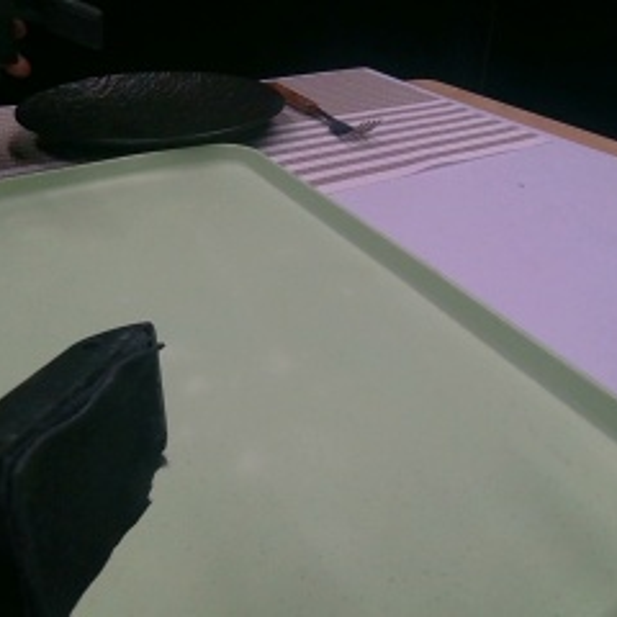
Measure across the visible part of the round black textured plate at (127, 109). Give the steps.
Real size ≈ 20.8 cm
Edge pixels: (16, 110), (281, 110)
Apparent size = 281 - 16 = 265 px
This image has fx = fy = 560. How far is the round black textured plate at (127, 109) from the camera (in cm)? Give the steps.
Depth = focal length · real size / apparent size = 560 · 20.8 / 265 = 44.0 cm
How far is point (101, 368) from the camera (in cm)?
7.1
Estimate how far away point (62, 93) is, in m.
0.493
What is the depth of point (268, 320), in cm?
24.8
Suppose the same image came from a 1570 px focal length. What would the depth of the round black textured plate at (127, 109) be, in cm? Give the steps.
Depth = focal length · real size / apparent size = 1570 · 20.8 / 265 = 123.2 cm
